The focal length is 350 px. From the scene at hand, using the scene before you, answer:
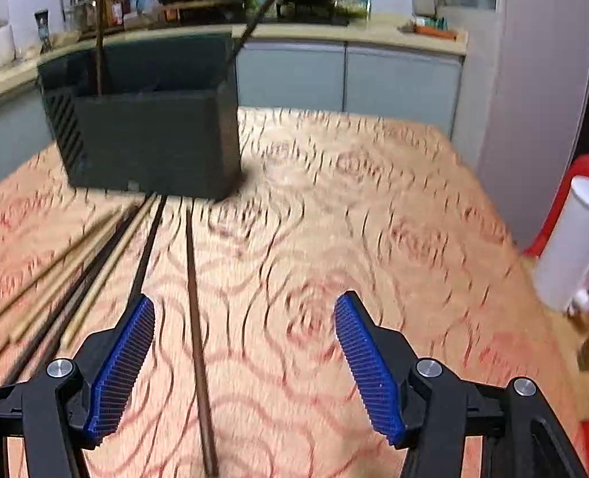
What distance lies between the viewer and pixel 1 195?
350mm

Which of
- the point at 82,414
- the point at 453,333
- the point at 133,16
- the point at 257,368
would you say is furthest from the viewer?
the point at 133,16

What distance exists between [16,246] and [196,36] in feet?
0.914

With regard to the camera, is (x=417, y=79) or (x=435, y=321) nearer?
(x=435, y=321)

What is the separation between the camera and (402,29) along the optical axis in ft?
3.354

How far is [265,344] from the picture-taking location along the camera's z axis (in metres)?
0.219

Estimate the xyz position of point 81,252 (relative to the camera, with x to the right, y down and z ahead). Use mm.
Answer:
(-191, 15, 277)

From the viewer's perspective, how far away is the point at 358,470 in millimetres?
155

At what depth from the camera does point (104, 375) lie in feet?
0.233

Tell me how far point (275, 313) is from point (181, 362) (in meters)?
0.072

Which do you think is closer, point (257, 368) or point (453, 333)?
point (257, 368)

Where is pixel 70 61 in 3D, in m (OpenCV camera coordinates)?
(-0.219, -0.176, 0.265)

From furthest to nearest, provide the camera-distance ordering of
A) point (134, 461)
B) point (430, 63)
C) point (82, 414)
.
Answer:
point (430, 63)
point (134, 461)
point (82, 414)

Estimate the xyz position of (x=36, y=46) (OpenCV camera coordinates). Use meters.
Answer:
(-0.962, -0.730, 0.913)

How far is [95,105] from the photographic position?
0.942 ft

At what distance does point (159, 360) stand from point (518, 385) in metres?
0.198

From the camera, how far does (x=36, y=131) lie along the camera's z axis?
0.753m

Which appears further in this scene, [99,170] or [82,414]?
[99,170]

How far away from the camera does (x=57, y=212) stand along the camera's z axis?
323 mm

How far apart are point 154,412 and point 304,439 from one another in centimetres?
8.6

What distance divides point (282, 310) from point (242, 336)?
0.114 ft

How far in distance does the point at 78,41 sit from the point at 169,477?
1574 mm

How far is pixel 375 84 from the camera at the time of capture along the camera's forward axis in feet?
3.353
